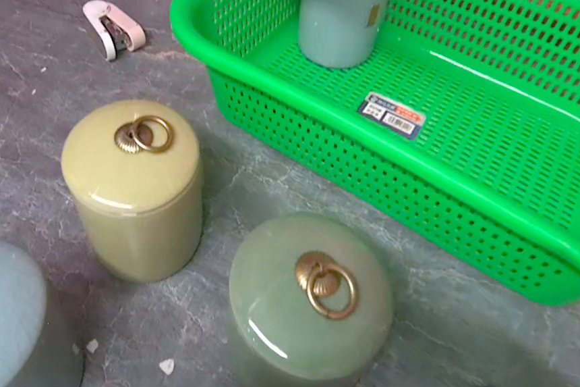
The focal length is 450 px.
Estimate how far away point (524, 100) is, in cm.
42.7
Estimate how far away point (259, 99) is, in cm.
33.8
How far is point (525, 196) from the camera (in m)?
0.361
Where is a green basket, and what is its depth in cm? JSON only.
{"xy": [578, 171], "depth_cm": 37.9}
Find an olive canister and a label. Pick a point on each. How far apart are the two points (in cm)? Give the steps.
Olive canister: pixel (133, 163), depth ≈ 25.2 cm
Label: pixel (407, 121), depth ≈ 40.7 cm
Offset across the image ≈ 21.2 cm
Depth offset = 40.7 - 25.2 = 15.5 cm
Straight-line distance = sqrt(offset across the image^2 + depth offset^2) = sqrt(21.2^2 + 15.5^2) = 26.3 cm
